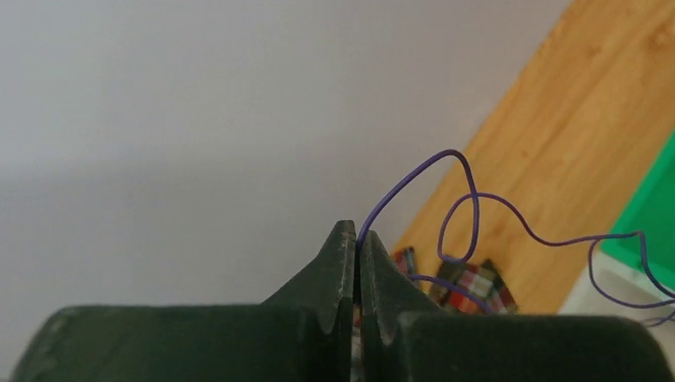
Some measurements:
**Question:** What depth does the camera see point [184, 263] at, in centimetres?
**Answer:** 56.4 centimetres.

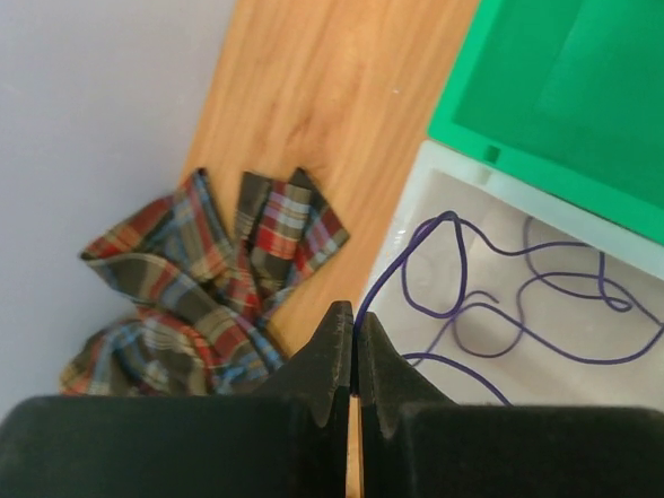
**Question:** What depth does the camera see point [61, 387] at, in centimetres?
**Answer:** 50.3 centimetres.

